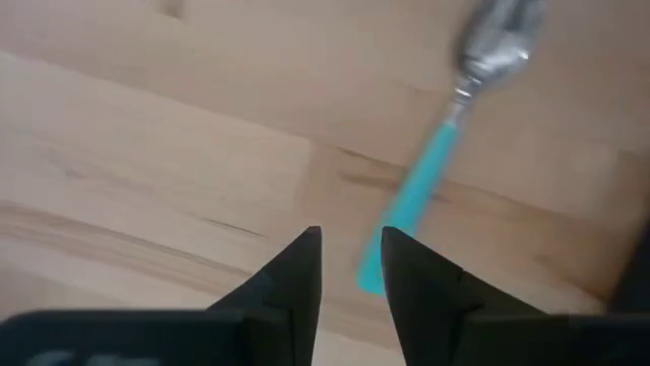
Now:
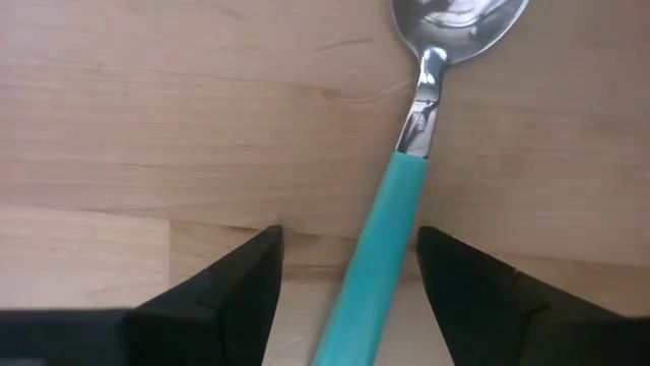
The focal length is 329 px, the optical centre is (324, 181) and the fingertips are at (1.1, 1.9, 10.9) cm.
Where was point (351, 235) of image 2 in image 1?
[406, 166]
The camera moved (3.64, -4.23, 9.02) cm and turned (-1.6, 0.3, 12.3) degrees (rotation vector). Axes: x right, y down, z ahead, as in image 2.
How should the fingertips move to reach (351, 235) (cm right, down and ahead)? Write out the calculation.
In image 1: (406, 166)
Lens distortion: small
Corrected for the turn = (406, 166) rotated by (1.6, -0.3, -12.3) degrees = (398, 140)
Shift in y = 140 - 235 = -95 px
Pixels from centre = 140 - 181 = -41 px
Depth = (focal length * move down - pixels from centre * move ahead) / shift = (329 * (-4.23) - (-41) * 9.02) / (-95) = (-1391.67 - (-369.82)) / (-95) = -1021.85 / (-95) = 10.8 cm
Right of the camera = (x - centre x) * depth / focal length = (351 - 324) * 10.8 / 329 = 0.9 cm
Down from the camera = (y - centre y) * depth / focal length = (235 - 181) * 10.8 / 329 = 1.8 cm
From the fingertips = (right, down, depth) - fingertips = (0.9, 1.8, 10.8) - (1.1, 1.9, 10.9) = (-0.2, -0.1, -0.1) cm
Would closing now pinch that exact spot? yes
